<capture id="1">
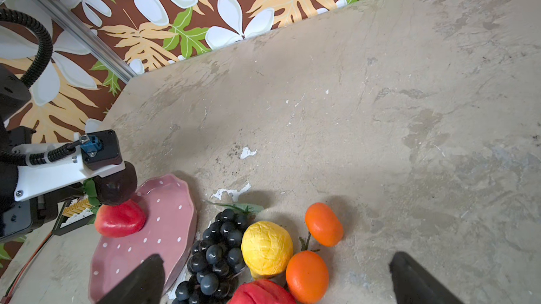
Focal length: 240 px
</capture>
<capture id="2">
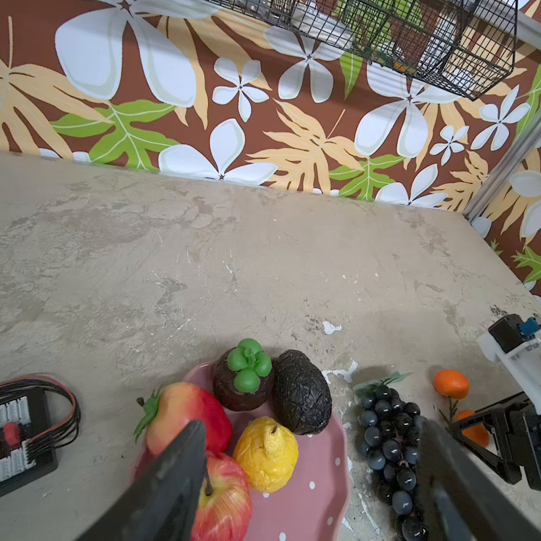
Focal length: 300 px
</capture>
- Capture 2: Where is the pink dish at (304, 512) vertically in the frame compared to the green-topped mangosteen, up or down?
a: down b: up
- a
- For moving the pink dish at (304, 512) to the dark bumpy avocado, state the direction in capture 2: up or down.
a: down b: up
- b
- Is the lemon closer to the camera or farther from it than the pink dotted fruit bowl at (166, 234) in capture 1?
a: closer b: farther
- a
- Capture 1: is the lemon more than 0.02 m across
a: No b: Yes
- b
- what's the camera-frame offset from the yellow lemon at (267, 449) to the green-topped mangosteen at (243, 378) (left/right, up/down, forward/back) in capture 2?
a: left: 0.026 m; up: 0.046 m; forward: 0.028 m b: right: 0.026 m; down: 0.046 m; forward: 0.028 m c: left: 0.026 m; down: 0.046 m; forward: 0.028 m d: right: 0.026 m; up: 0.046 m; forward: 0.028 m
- a
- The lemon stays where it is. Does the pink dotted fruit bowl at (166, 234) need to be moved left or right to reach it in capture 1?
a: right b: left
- a
